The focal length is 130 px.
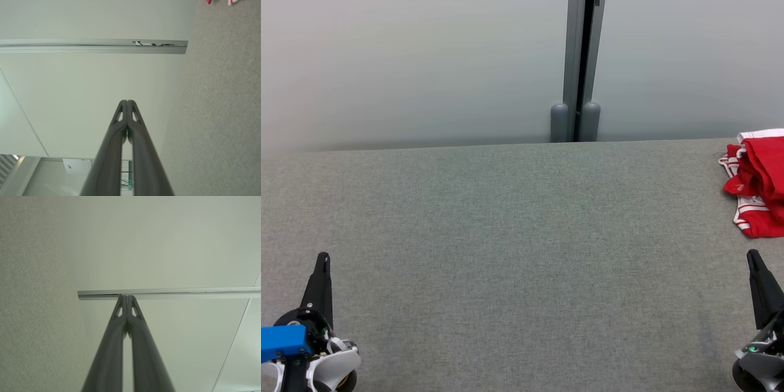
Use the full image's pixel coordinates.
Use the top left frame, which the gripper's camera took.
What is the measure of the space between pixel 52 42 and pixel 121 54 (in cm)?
33.8

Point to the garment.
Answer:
[231,1]

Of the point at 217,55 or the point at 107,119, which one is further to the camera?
the point at 107,119

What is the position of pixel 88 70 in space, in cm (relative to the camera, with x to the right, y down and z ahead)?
(-22.6, -14.8, 71.4)

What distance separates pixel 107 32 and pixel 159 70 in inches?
12.55

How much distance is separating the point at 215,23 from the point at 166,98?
2.027 feet

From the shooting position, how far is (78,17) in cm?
56.5

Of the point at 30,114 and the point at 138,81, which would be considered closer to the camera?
the point at 138,81

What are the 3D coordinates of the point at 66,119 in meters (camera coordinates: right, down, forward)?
(-0.451, 0.149, 0.937)

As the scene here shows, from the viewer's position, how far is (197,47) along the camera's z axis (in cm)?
28.2

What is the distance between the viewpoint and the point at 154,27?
585 millimetres

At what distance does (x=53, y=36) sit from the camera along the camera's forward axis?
0.61 meters

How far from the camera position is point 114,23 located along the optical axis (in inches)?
22.78

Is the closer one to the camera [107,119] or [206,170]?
[206,170]

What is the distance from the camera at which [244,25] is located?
0.16 metres

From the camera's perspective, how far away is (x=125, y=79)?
0.74 m

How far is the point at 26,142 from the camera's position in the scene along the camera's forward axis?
1.09 m

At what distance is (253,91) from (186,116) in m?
0.18
